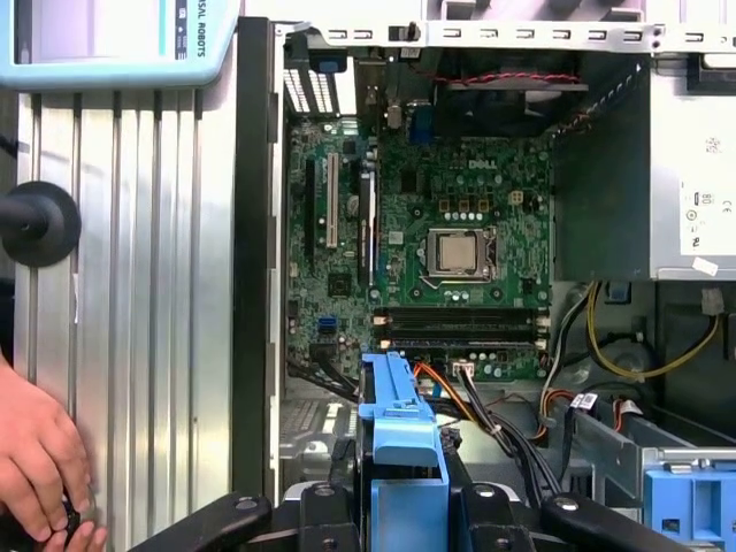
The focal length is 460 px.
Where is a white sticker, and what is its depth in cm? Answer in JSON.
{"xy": [706, 186], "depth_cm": 28.4}
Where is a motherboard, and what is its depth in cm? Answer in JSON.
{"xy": [420, 238], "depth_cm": 42.5}
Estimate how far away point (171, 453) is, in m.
0.443
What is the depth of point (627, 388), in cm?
42.3
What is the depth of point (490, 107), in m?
0.317
